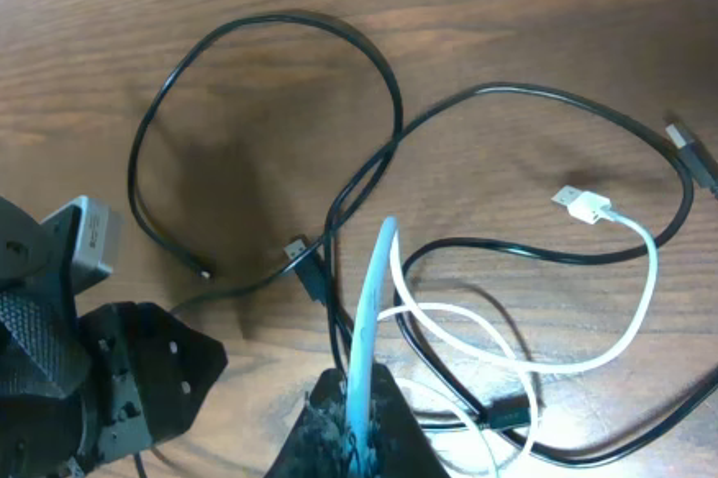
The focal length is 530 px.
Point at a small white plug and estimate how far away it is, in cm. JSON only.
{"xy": [586, 205], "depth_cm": 27.4}
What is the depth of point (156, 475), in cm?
37.4
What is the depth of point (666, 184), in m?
0.261
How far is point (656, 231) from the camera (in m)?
0.262
